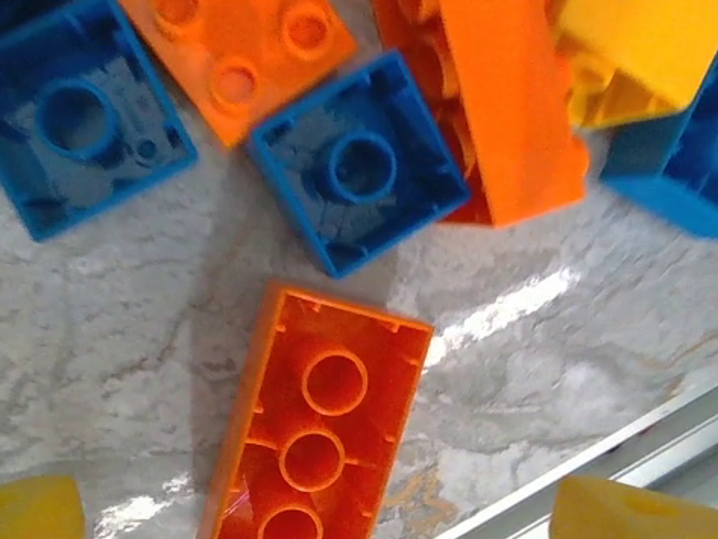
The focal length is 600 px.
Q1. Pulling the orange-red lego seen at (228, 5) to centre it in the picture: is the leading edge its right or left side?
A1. right

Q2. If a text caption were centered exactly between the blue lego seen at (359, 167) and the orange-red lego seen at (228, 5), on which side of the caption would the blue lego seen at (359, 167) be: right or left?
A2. right

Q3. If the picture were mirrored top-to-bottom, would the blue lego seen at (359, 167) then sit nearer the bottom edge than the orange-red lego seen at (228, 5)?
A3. no

